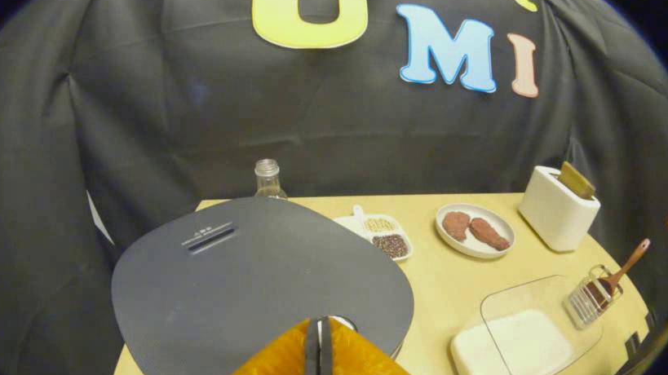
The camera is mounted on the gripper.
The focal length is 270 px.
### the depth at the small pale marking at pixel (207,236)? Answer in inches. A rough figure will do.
9

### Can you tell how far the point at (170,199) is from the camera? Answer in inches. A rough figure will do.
25

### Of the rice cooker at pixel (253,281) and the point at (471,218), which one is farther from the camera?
point at (471,218)

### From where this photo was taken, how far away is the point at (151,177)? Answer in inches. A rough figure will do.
23

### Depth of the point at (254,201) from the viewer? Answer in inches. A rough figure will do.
12

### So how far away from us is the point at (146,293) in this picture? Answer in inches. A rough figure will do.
6

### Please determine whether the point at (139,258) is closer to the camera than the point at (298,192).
Yep.

